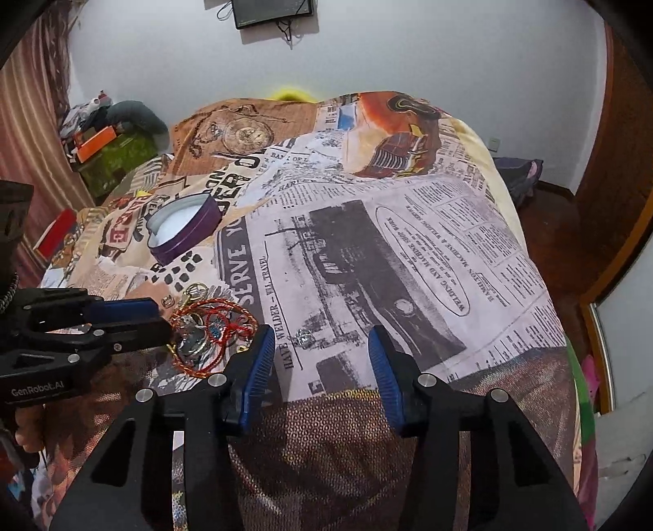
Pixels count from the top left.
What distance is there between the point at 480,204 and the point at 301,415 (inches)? 11.2
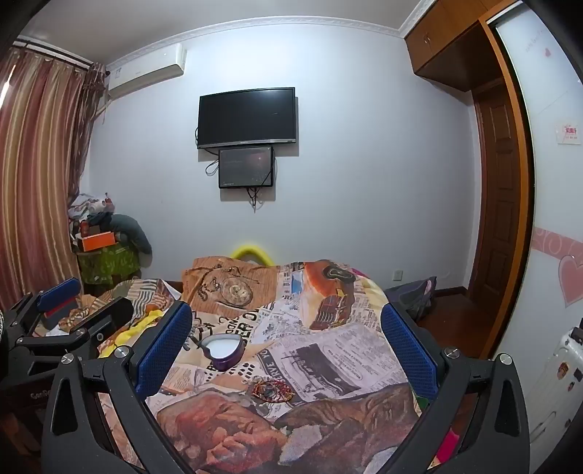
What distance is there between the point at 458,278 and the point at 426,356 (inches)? 93.5
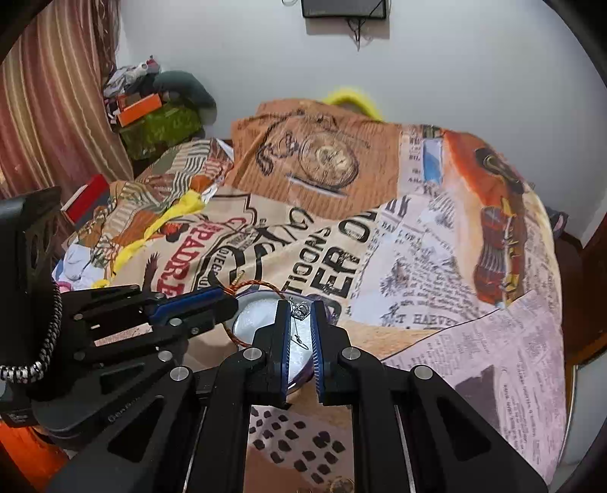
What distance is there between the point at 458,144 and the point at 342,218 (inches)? 15.9
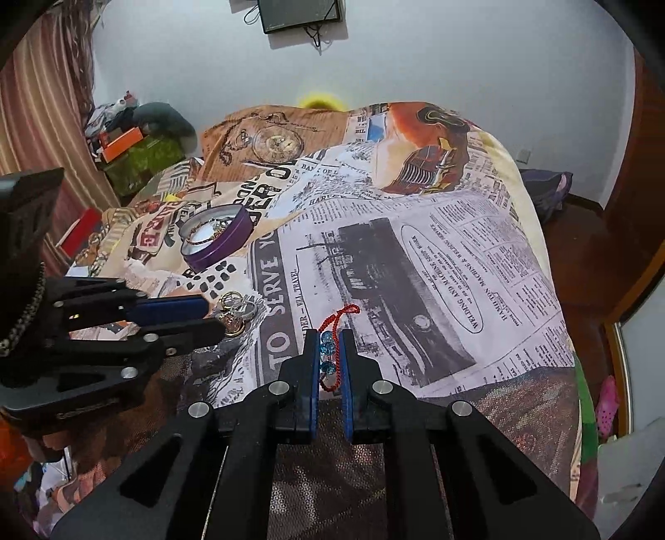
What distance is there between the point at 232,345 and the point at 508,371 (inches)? 7.6
